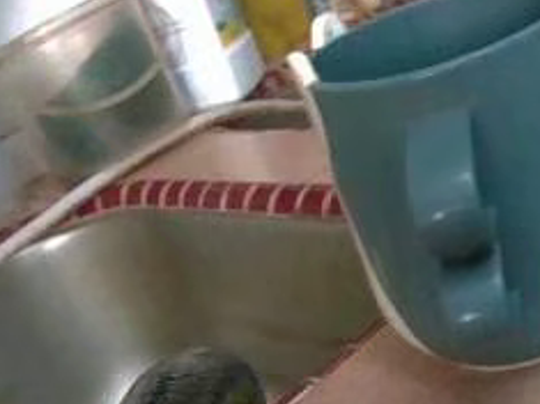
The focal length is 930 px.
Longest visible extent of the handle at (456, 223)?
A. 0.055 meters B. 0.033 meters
A
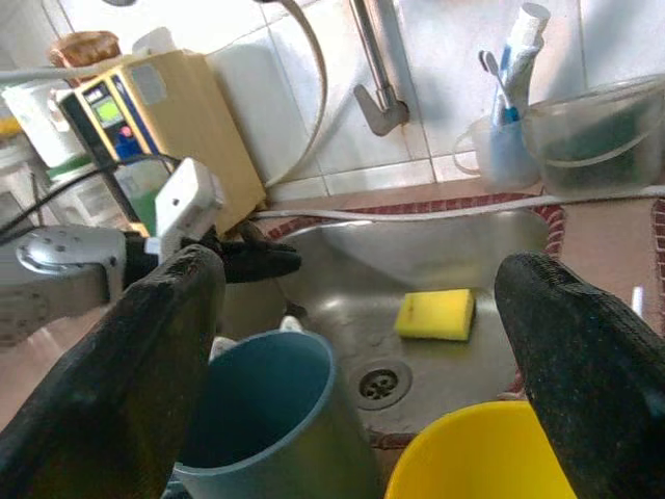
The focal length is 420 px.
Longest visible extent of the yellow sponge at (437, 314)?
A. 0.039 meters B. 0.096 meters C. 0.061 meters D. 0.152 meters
B
